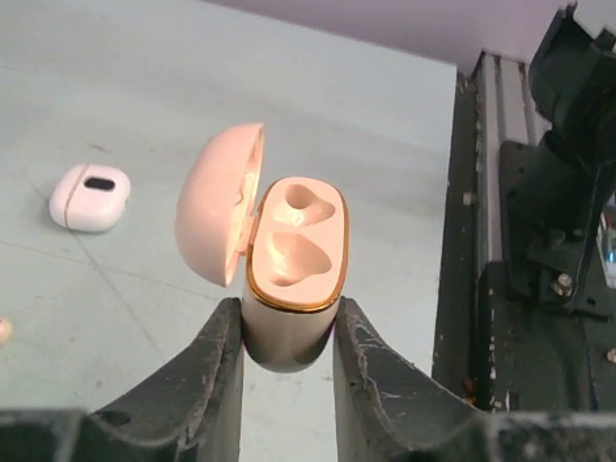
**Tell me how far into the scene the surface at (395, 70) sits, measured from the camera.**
61.5 cm

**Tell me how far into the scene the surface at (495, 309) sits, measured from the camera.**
36.0 cm

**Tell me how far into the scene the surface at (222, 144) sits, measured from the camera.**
12.5 cm

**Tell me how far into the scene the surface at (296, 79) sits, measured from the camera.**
55.9 cm

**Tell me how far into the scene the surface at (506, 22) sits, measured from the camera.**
65.7 cm

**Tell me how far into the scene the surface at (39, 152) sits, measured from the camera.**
40.9 cm

